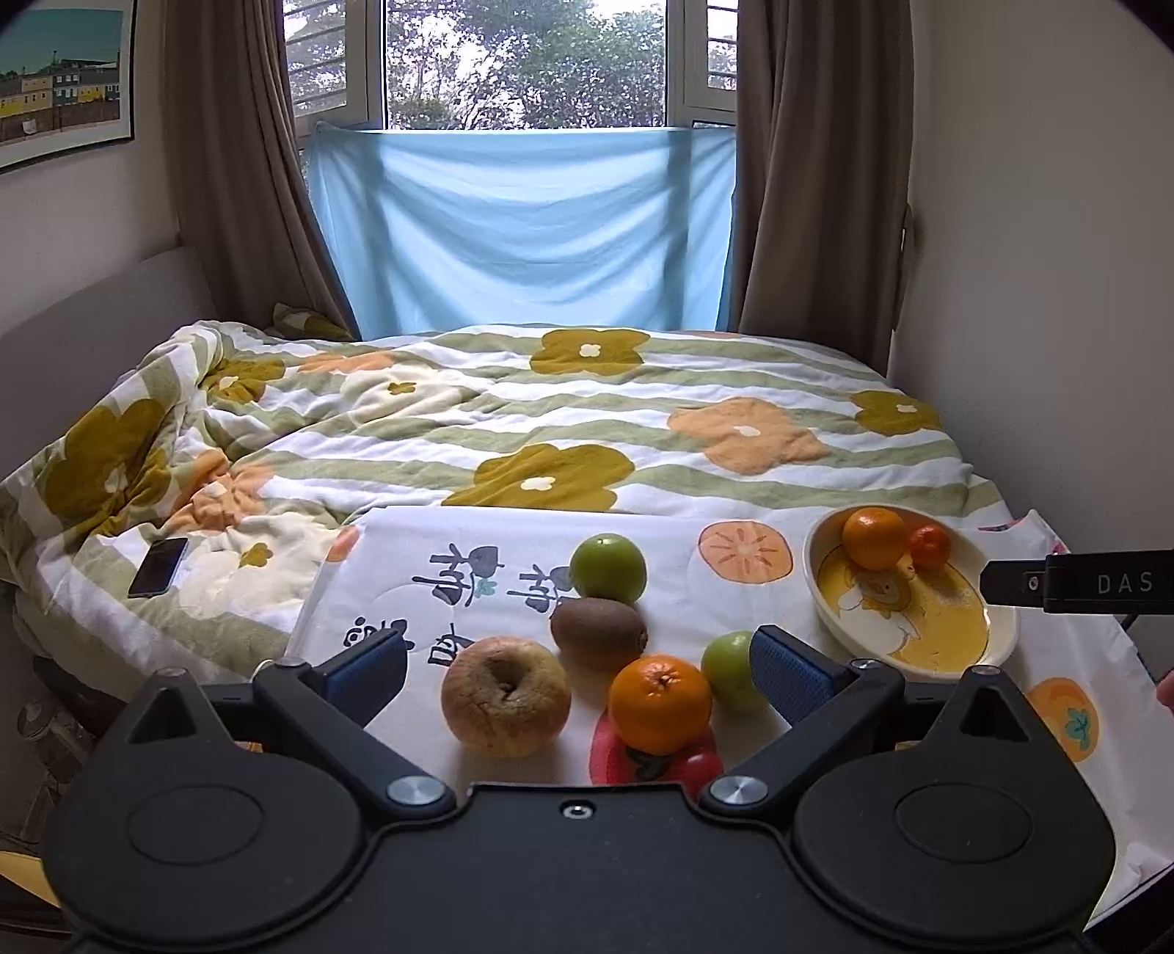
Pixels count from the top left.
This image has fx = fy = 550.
(1) Suppose I rotate this shot 90° counterclockwise to make it portrait. Will the dark phone sit lower or higher in the frame than the green fruit located at (609, 568)?
Solution: lower
(2) If the dark phone slid sideways at a constant speed, which way, left or right, would get it out of the photo sooner?
Solution: left
